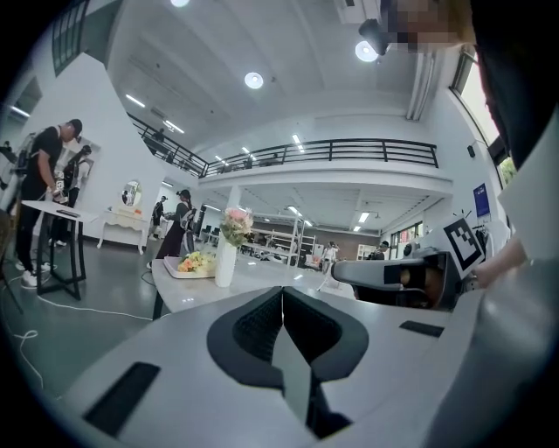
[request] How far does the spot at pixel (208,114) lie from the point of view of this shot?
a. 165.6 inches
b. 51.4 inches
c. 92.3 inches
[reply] a. 165.6 inches
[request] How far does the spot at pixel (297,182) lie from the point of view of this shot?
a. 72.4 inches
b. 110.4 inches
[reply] b. 110.4 inches
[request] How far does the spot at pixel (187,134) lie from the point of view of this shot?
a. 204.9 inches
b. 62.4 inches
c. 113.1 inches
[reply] a. 204.9 inches
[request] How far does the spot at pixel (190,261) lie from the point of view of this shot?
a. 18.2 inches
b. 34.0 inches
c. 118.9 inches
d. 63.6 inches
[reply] a. 18.2 inches
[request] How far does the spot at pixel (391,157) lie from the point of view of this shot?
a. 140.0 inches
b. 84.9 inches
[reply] b. 84.9 inches
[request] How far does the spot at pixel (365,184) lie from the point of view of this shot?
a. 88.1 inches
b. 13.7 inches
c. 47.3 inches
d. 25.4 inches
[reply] a. 88.1 inches
